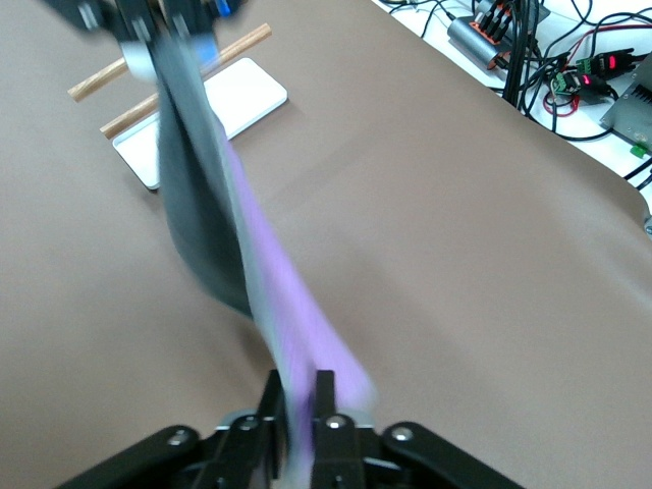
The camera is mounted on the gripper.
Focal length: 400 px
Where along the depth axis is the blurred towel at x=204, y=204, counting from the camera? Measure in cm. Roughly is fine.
21 cm

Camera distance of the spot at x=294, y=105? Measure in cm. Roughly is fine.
59 cm

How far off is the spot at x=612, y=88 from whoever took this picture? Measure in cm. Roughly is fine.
59 cm

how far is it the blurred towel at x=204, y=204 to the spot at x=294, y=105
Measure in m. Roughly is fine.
0.42 m

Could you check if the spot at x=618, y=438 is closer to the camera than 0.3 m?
No

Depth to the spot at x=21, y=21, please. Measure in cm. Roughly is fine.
69 cm

